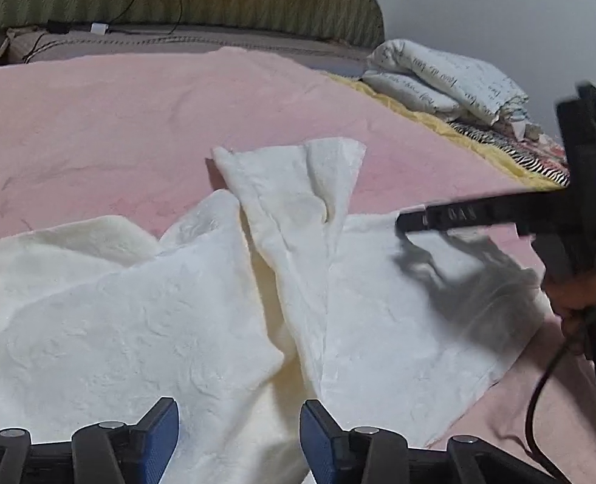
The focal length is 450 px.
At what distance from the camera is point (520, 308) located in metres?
0.309

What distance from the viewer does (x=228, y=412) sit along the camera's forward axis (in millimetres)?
163

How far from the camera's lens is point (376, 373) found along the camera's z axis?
213 mm

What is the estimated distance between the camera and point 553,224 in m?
0.263

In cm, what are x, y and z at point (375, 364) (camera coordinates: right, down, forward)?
(4.0, 6.0, 21.9)

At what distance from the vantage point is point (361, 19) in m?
1.995

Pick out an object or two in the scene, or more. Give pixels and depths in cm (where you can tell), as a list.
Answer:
- twisted leg (296, 234)
- pink bed (23, 137): 33.2 cm

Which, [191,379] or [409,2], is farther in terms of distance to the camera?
[409,2]

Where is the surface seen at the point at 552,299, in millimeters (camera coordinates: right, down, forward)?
(182, 34, 282)

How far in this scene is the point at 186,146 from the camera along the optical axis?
37.5 cm

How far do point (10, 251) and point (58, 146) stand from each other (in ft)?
0.508

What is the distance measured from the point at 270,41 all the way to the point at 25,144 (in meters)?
1.455

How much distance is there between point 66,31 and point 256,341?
1.224 meters

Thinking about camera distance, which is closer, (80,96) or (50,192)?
(50,192)

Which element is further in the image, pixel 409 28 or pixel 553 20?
pixel 409 28

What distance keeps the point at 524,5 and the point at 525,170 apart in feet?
4.185

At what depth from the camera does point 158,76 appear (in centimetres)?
57.0

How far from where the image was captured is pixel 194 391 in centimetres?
16.5
